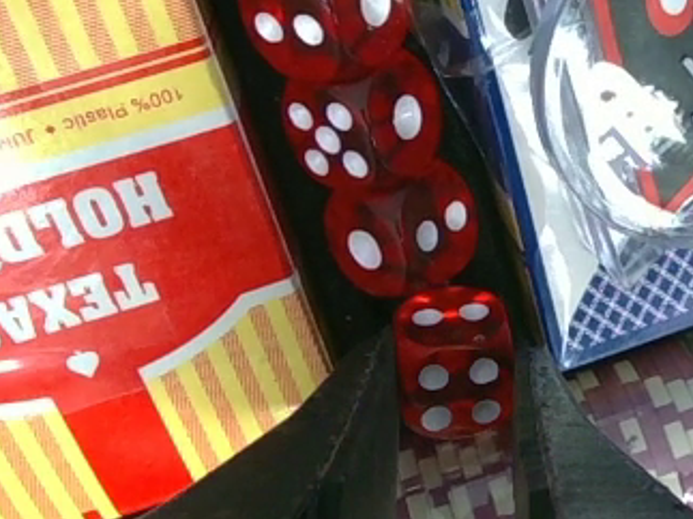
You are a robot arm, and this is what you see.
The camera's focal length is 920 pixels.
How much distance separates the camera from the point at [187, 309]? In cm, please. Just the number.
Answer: 14.0
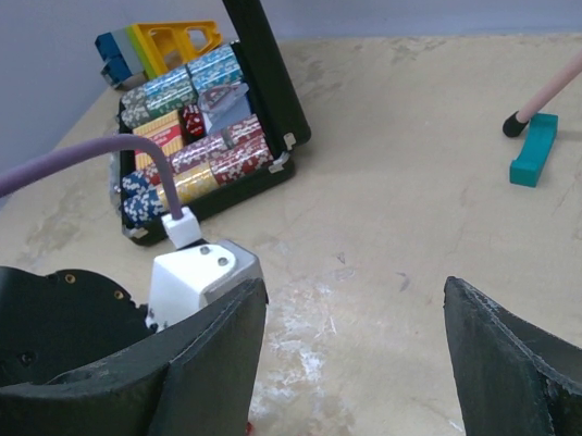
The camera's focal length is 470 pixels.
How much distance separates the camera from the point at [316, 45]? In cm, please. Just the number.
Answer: 71.1
